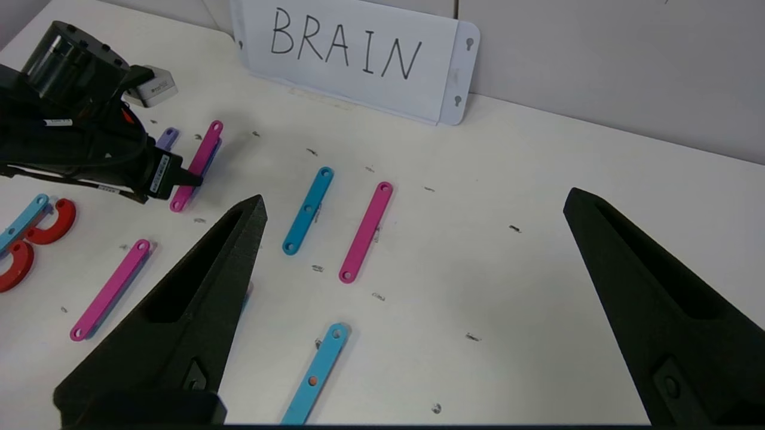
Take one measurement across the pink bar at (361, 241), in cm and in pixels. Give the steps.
Real size ~ 12.7 cm
Endpoints: (344, 282), (387, 183)
Size in pixels = sqrt((387 - 344)**2 + (282 - 183)**2) = 108 px
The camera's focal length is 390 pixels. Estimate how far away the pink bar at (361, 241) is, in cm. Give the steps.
Depth = focal length * real size / size in pixels = 390 * 12.7 / 108 = 45.9 cm
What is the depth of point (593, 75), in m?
0.42
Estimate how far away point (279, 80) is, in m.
0.56
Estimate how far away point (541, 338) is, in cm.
37.9
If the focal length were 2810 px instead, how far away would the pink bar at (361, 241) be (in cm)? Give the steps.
Depth = focal length * real size / size in pixels = 2810 * 12.7 / 108 = 330.4 cm
